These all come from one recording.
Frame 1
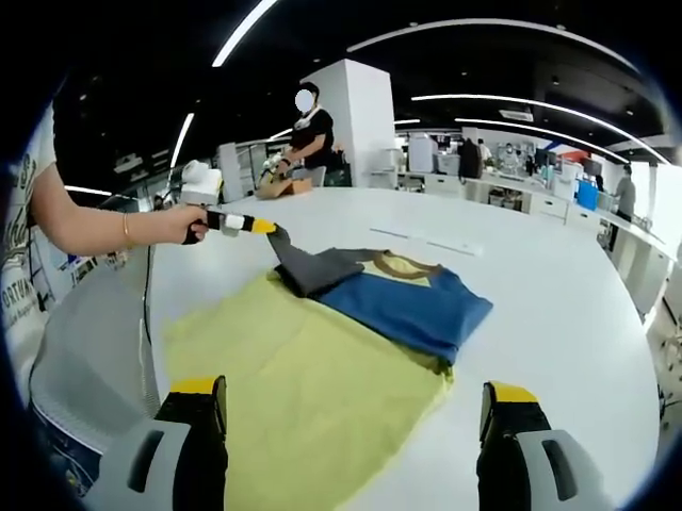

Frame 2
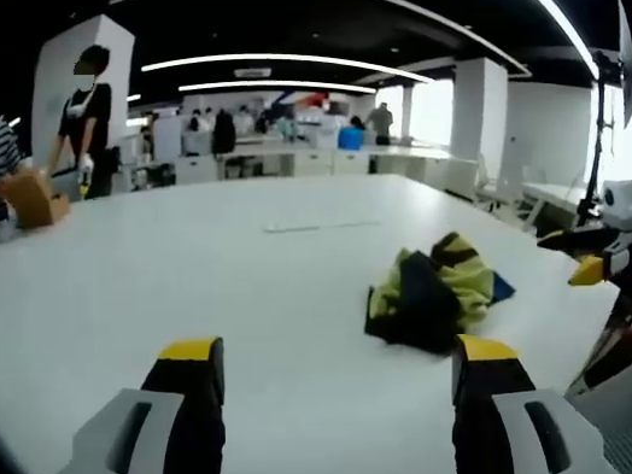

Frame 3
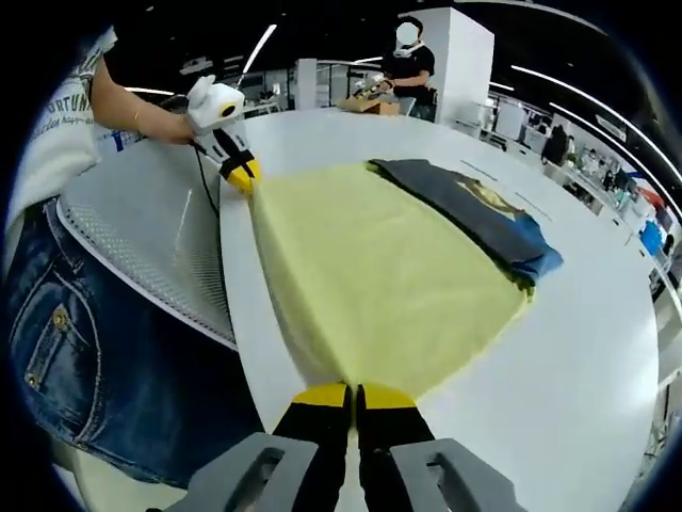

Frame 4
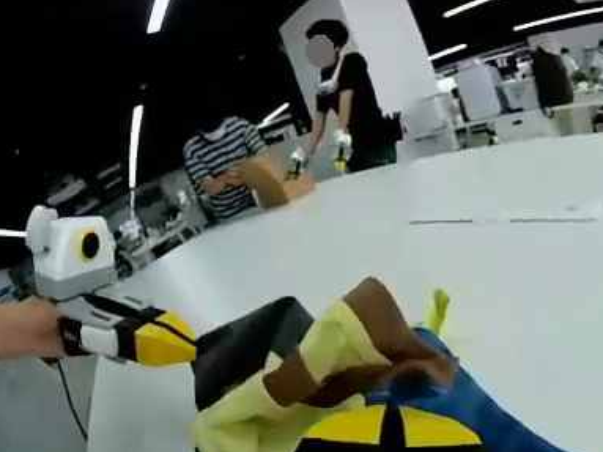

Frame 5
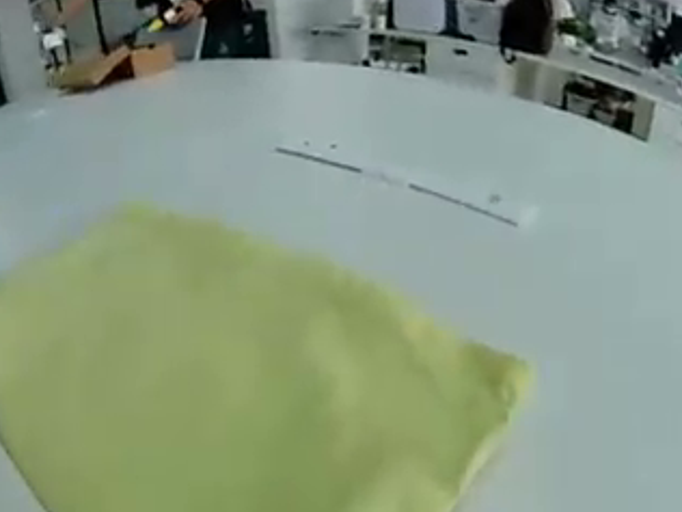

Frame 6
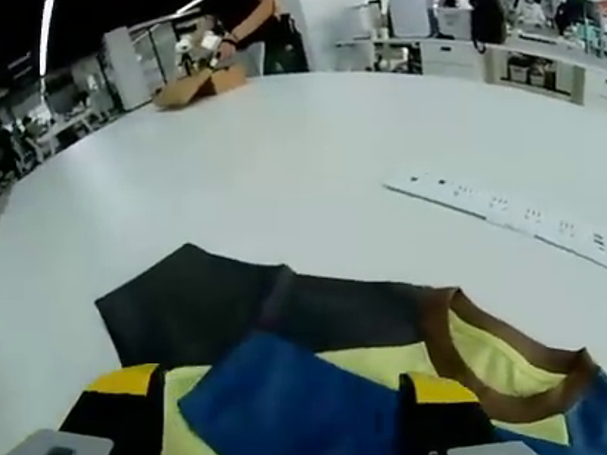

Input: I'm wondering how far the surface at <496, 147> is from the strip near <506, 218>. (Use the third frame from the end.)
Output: 59.7 centimeters
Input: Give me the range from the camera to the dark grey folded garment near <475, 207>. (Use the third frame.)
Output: 29.3 centimeters
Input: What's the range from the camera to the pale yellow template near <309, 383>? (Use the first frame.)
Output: 20.7 centimeters
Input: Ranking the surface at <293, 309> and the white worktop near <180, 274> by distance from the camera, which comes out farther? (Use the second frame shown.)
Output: The white worktop near <180, 274>
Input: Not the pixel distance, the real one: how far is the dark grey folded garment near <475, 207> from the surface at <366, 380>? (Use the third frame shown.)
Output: 29.5 centimeters
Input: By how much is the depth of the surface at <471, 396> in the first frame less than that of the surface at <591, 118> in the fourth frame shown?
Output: 279.6 centimeters
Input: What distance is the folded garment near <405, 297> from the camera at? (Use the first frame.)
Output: 31.2 centimeters
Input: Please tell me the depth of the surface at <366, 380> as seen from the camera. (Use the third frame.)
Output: 12.8 centimeters
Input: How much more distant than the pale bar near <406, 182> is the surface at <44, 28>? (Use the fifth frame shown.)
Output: 365.3 centimeters
